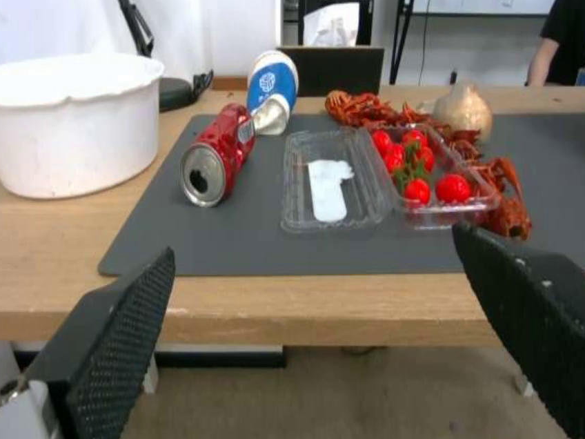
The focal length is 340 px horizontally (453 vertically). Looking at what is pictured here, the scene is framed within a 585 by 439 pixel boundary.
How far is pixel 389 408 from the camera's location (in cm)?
109.5

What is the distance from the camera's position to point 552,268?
0.09m

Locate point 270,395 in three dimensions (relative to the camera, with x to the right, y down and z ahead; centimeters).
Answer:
(-7.5, 43.9, 111.7)

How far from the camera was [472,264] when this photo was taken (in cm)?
10.9

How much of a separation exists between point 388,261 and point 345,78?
0.51 meters

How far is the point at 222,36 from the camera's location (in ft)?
2.53

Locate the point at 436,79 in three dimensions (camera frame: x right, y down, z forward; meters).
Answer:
(1.228, -0.901, 2.905)

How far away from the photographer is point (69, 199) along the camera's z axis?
0.38 m

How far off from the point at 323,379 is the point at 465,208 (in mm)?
959

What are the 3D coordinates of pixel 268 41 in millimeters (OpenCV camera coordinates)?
(-57, -309, 776)

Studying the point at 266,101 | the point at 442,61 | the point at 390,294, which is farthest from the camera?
the point at 442,61

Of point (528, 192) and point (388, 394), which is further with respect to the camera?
point (388, 394)

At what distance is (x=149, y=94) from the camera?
1.313 feet

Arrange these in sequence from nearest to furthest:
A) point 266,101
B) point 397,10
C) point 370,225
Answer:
point 370,225 → point 266,101 → point 397,10

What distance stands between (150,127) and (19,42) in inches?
25.53

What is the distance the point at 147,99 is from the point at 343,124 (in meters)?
0.31

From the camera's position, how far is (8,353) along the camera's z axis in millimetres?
1056

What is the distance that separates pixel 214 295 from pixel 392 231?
17.7cm

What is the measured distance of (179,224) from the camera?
0.34m

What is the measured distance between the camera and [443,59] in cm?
284.2

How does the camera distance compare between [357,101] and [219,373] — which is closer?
[357,101]

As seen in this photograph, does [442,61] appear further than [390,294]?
Yes
